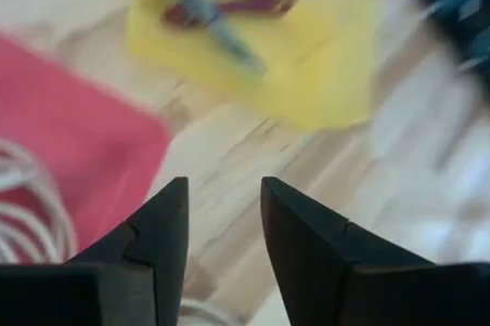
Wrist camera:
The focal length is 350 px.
Teleop check: in the wrist view, should I jog up or down to line up with the yellow tray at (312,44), and how far in centimetres?
1.1 centimetres up
How much farther forward along the tool axis is the yellow tray than the fingertips in centimetres?
35.5 centimetres
Identify whether the yellow tray is left or right of the gripper in the image.
Right
